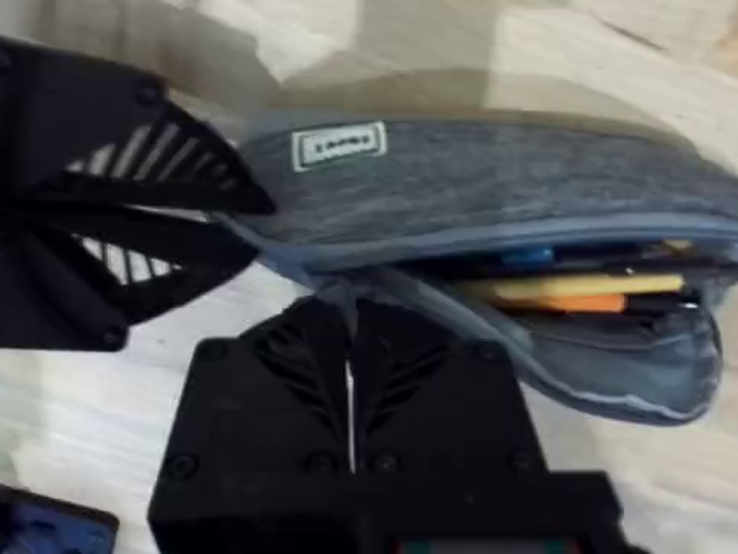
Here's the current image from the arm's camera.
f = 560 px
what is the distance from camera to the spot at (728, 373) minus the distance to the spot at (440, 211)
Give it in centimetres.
~13.3 cm
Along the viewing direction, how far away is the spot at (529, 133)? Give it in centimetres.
~22.5 cm
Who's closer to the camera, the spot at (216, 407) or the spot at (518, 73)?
The spot at (216, 407)
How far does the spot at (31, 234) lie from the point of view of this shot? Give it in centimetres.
~15.4 cm
